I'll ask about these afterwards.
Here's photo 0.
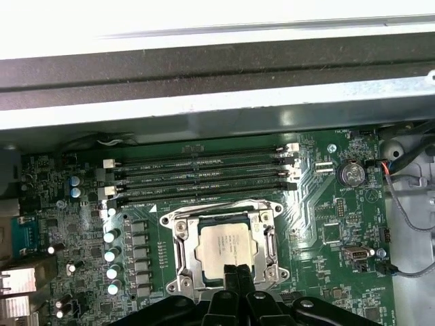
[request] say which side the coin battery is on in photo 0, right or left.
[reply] Right.
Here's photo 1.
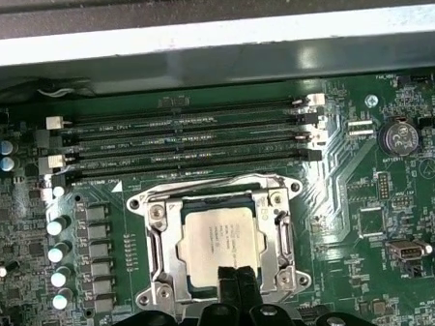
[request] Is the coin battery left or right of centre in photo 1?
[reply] Right.
